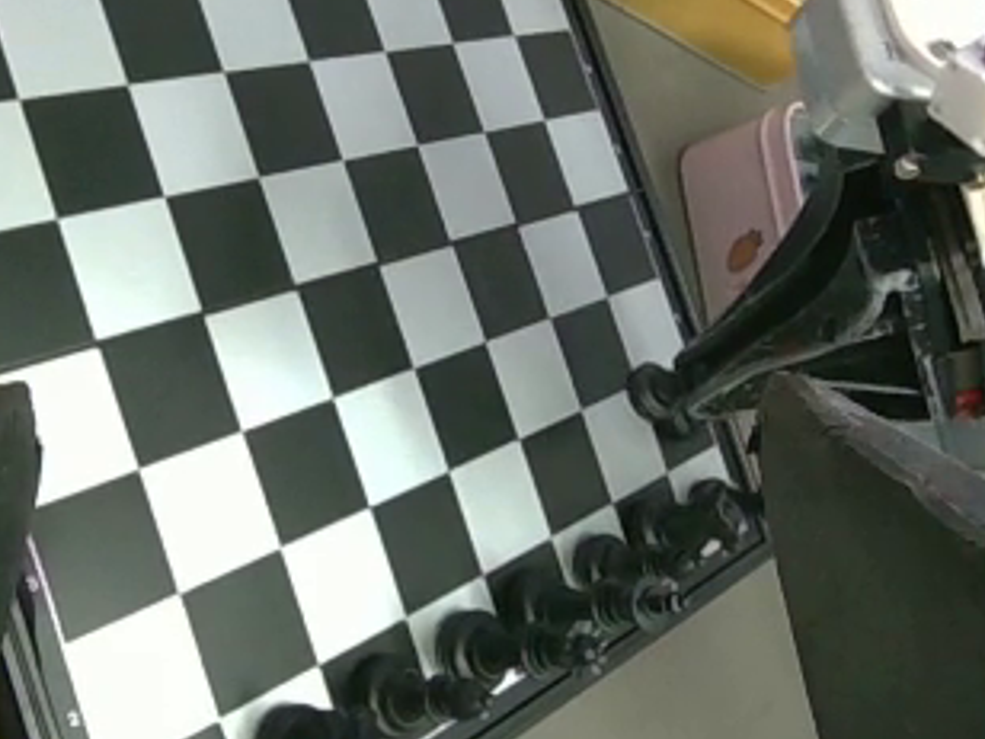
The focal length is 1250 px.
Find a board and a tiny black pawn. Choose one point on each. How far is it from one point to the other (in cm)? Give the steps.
Board: pixel (235, 139), depth ≈ 39.1 cm
Tiny black pawn: pixel (478, 647), depth ≈ 38.1 cm
Difference across the image ≈ 17.3 cm
Depth difference = 39.1 − 38.1 = 1.0 cm
Straight-line distance = √(difference across the image² + depth difference²) = √(17.3² + 1.0²) = 17.3 cm
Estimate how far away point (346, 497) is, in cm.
38.1
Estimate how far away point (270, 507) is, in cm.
36.3
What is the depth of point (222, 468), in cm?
35.7
